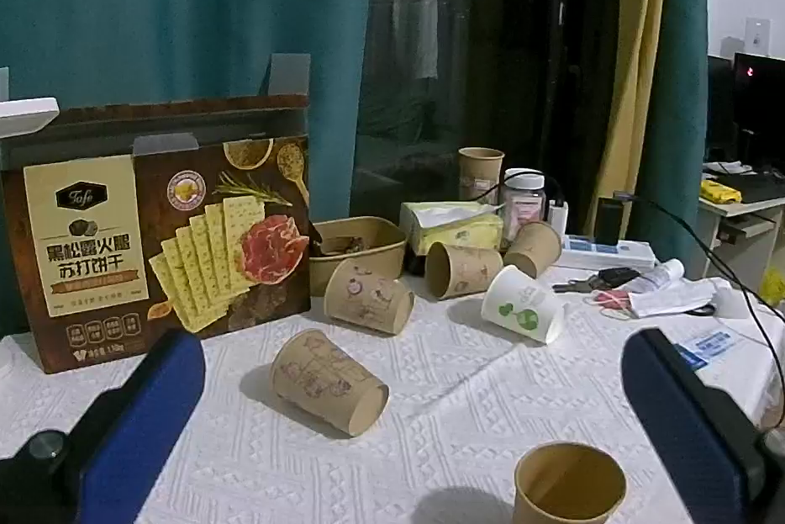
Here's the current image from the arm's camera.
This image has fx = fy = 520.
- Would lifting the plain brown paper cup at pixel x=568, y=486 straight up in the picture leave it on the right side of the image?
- Yes
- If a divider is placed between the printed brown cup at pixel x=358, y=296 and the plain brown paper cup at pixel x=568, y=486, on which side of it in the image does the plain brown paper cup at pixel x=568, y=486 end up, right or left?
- Right
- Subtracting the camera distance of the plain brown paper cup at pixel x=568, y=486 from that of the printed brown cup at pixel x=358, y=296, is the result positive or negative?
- Positive
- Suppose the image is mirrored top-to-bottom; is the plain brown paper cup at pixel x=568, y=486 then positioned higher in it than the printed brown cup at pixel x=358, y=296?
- Yes
